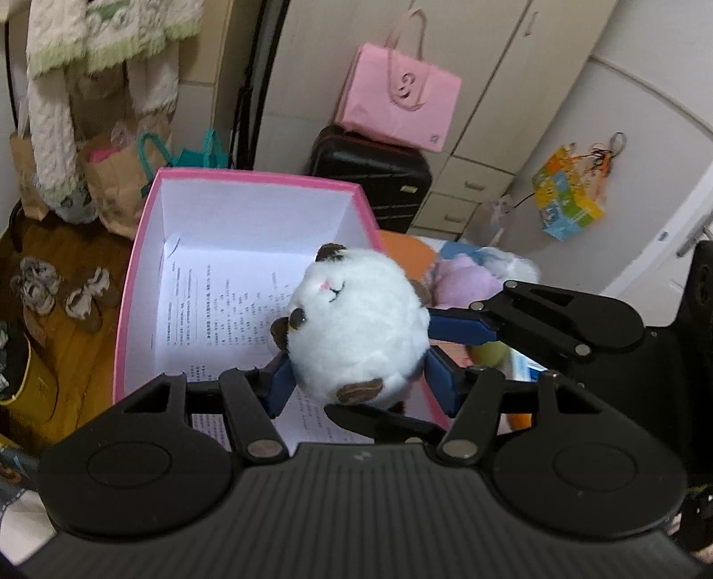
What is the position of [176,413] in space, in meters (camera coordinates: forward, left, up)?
(0.067, 0.045, -0.034)

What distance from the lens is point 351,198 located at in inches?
13.34

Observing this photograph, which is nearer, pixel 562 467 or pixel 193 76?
pixel 562 467

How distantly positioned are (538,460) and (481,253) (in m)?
0.463

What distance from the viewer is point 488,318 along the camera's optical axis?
16.4 cm

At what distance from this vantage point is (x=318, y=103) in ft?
3.006

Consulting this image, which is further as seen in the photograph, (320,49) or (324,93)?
(324,93)

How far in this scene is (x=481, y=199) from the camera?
52.41 inches

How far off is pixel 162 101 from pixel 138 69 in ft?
0.516

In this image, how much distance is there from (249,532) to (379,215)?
3.256 feet

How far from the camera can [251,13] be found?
2.648 feet

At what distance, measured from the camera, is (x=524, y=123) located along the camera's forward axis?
104.3 cm

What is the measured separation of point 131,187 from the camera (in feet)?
2.515

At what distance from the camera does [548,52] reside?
31.75 inches

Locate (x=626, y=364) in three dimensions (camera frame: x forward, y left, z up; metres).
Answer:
(0.110, -0.120, -0.040)

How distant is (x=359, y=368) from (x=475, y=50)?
1.070 meters

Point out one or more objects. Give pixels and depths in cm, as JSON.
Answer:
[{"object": "printed sheet", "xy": [222, 307], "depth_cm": 31.1}, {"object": "open pink box", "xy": [133, 267], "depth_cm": 19.4}]

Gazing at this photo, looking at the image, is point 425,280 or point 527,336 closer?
point 527,336
